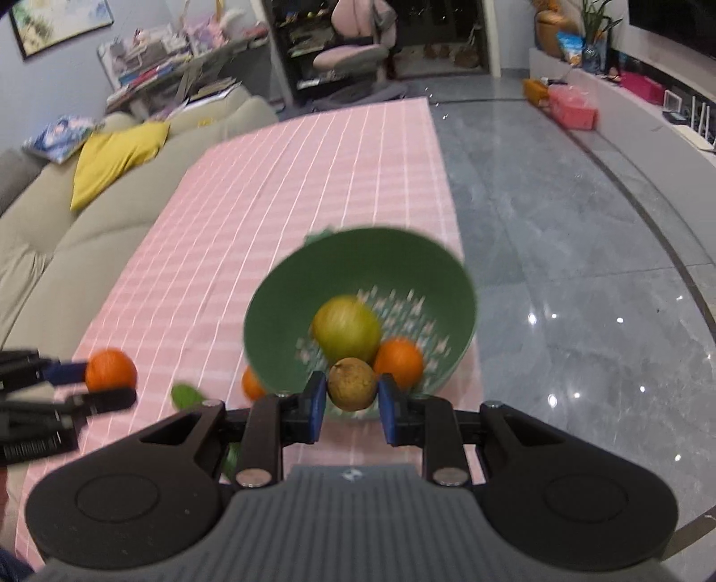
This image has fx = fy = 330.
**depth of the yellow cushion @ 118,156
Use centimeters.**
The depth is 100 centimeters.

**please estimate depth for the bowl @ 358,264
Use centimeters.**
Roughly 35 centimeters.

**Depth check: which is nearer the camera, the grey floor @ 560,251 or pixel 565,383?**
The closer one is pixel 565,383.

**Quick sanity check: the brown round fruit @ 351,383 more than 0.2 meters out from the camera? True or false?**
false

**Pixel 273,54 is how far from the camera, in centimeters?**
Maybe 207 centimeters.

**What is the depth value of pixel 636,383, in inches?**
About 22 inches from the camera.

